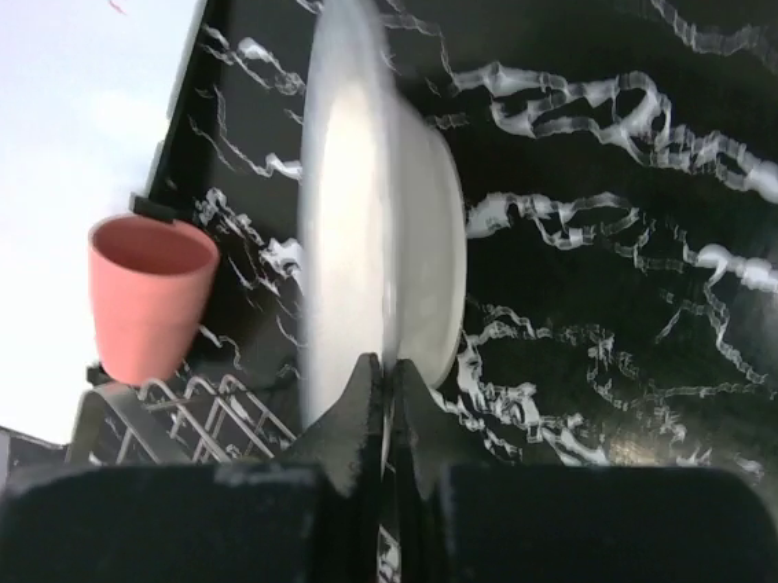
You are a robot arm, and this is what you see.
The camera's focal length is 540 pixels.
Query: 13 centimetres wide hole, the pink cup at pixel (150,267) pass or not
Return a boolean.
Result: true
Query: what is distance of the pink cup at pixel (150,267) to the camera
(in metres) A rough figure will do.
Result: 0.35
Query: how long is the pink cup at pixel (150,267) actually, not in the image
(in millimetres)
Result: 109
